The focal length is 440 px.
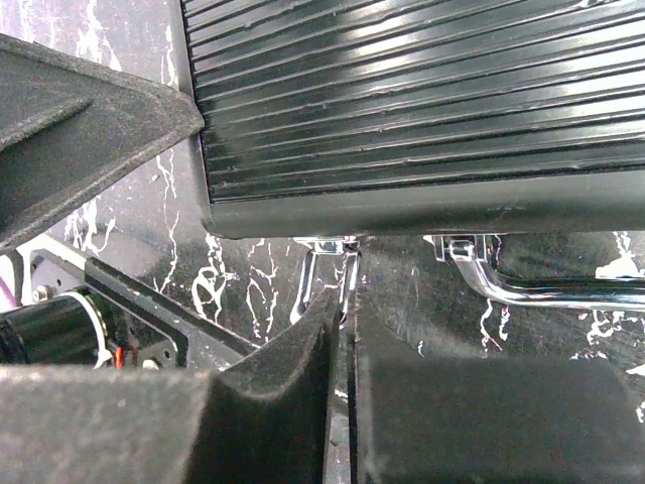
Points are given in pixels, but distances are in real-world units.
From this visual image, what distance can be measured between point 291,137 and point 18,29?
334 mm

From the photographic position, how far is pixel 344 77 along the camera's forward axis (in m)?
0.13

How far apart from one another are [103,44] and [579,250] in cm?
30.8

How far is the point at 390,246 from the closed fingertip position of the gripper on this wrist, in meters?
0.06

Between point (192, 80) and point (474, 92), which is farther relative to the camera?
point (192, 80)

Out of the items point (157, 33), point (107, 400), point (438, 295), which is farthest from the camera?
point (157, 33)

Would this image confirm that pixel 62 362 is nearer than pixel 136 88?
No

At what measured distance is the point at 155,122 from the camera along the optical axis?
150 mm

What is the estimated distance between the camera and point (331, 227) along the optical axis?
141 mm

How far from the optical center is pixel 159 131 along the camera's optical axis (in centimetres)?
15.2

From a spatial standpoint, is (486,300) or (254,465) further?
(486,300)

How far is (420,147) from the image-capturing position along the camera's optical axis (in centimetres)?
11.7

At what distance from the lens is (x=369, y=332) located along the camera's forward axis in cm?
9.9

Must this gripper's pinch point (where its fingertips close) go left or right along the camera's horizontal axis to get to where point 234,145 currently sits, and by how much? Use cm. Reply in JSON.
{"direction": "left", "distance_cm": 3.7}

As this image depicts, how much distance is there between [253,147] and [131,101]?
4.0 cm

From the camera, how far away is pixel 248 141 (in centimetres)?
15.2

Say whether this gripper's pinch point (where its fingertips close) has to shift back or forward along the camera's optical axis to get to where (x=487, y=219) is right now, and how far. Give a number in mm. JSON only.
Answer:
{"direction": "back", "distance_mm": 38}

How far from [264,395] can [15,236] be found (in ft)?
0.37

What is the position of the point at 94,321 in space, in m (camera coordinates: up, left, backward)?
(-0.059, 0.168, -0.339)

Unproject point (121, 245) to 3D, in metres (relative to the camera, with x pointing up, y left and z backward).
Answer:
(-0.003, 0.144, -0.329)

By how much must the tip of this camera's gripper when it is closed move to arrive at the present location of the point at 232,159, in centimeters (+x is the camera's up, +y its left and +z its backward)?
(4.8, 3.8, -0.9)

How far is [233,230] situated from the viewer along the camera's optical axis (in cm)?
16.6

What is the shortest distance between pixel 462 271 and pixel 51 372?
0.15 metres

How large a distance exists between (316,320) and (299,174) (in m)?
0.05

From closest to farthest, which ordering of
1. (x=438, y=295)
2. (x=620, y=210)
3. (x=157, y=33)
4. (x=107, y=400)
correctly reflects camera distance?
(x=107, y=400) → (x=620, y=210) → (x=438, y=295) → (x=157, y=33)

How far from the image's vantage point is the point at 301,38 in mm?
133

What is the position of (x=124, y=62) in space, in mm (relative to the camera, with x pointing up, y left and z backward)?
(114, 124, -289)
